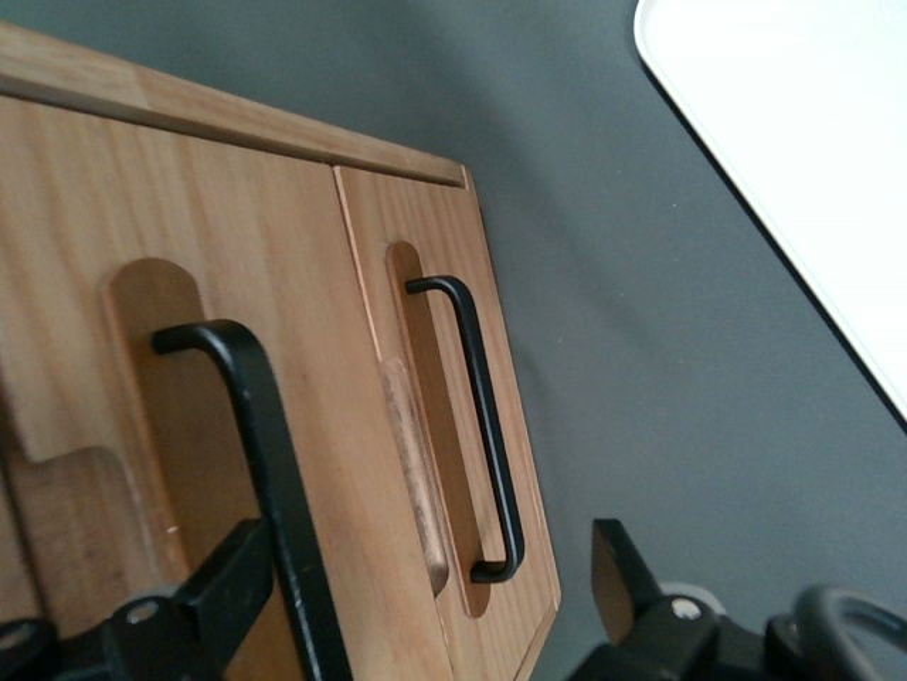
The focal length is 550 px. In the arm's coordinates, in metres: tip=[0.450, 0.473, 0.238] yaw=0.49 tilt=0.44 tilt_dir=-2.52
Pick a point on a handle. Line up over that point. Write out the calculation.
Handle: pixel (231, 346)
Spot straight below the gripper: (601, 353)
Offset right in the picture ~ -0.044 m
Offset up in the picture ~ 0.054 m
Picture right, in the arm's axes = (cos(yaw), sin(yaw)) = (cos(0.49), sin(0.49)) = (0.882, 0.471)
Picture up, in the arm's axes = (-sin(yaw), cos(yaw)) = (-0.471, 0.882)
Move = offset right * picture right + offset up * picture up = -0.044 * (0.882, 0.471) + 0.054 * (-0.471, 0.882) = (-0.064, 0.027) m
Target = tip + move = (0.450, 0.473) + (-0.064, 0.027) = (0.386, 0.500) m
Distance to move = sqrt((-0.064)**2 + 0.027**2) = 0.069 m
Lined up already (within 0.02 m)? 0.069 >= 0.02, so no
